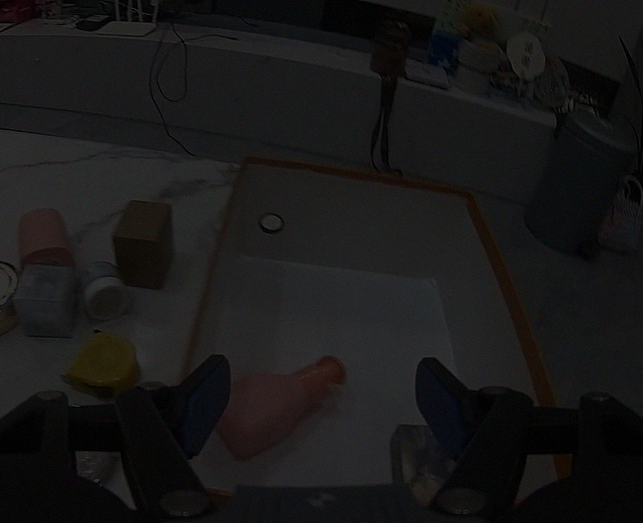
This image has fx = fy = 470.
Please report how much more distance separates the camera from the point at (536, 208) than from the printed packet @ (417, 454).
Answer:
About 1.06 metres
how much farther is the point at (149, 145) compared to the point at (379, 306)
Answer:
About 0.96 metres
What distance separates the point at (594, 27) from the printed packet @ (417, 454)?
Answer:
About 1.64 metres
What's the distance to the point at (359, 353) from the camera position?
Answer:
About 0.40 metres
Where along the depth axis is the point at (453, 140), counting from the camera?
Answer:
About 1.42 metres
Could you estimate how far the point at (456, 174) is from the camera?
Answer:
About 1.49 metres
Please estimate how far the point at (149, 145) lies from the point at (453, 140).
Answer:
About 0.97 metres
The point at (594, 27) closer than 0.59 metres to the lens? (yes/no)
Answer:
No
